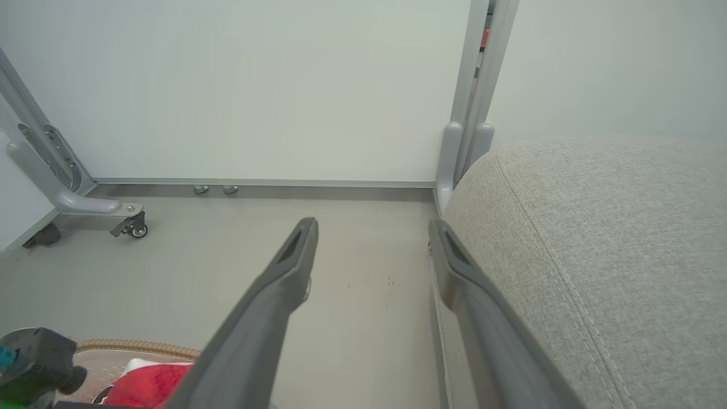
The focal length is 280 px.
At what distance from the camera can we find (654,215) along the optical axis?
0.629 feet

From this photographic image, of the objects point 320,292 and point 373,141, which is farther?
point 373,141

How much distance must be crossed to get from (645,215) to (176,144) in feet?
2.596

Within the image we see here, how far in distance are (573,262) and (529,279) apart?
30mm

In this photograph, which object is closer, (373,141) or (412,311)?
(412,311)

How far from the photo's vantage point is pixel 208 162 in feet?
2.182

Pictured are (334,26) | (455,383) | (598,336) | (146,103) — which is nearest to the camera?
(598,336)

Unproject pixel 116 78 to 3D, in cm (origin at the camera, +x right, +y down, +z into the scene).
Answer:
(-50.2, -25.5, 53.8)

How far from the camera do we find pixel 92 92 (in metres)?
0.557

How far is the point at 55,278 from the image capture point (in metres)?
0.555

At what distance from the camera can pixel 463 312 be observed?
2.98 inches

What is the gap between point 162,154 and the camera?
653mm

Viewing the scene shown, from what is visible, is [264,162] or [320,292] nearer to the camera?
[320,292]

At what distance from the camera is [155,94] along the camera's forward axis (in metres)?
0.559

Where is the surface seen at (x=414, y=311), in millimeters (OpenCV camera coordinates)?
(91, 192, 494)

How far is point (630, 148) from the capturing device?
10.37 inches

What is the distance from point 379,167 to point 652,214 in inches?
19.72

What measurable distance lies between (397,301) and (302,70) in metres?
0.467

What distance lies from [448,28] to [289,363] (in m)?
0.611

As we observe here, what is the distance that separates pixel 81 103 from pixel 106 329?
0.480 metres

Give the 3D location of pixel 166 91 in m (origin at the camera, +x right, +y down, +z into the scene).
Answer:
(-0.405, -0.230, 0.555)

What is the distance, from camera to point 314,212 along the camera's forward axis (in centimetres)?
70.3

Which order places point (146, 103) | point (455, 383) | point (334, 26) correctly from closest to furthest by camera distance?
point (455, 383), point (334, 26), point (146, 103)
